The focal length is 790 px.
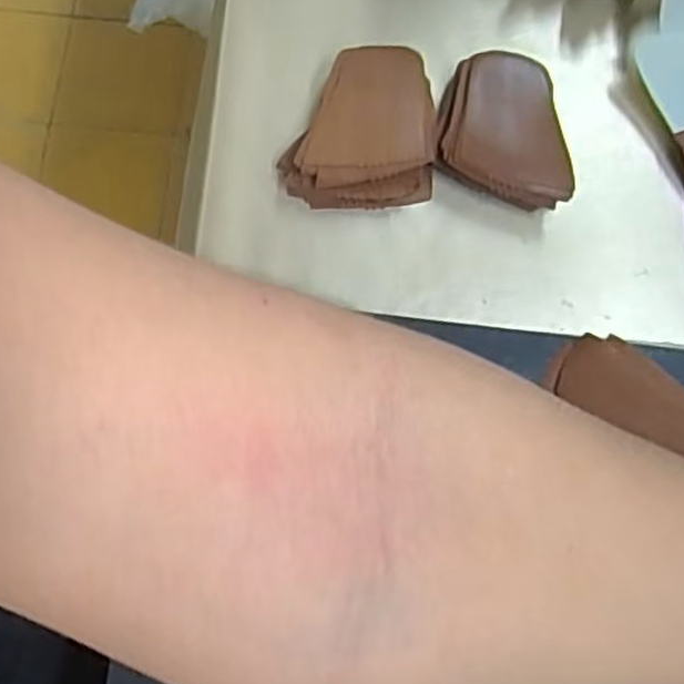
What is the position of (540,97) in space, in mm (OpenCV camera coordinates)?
(108, -134, 423)

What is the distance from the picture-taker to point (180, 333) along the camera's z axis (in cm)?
13.8

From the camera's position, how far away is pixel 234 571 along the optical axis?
0.465 feet

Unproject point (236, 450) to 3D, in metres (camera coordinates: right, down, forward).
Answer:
(-0.019, 0.019, 0.139)

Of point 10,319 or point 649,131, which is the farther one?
point 649,131

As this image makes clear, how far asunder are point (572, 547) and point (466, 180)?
280 mm

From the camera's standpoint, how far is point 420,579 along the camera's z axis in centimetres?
15.9

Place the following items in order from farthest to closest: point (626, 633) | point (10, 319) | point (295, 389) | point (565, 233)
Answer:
point (565, 233)
point (626, 633)
point (295, 389)
point (10, 319)

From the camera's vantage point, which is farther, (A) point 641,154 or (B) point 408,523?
(A) point 641,154

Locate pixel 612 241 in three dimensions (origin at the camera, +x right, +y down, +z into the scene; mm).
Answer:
(146, -55, 432)

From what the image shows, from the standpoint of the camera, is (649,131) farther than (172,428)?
Yes

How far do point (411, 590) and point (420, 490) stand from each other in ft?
0.062

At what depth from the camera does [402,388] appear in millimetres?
162

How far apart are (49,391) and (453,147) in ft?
1.076

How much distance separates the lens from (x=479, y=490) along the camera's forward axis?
0.163 metres

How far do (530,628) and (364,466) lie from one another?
0.051m

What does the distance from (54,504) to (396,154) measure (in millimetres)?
312

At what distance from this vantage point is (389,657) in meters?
0.158

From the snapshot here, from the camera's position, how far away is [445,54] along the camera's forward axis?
0.443 metres

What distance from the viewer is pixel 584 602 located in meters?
0.173

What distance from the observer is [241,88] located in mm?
446

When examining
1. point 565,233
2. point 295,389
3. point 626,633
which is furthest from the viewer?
point 565,233

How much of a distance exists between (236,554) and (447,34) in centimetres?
38.3
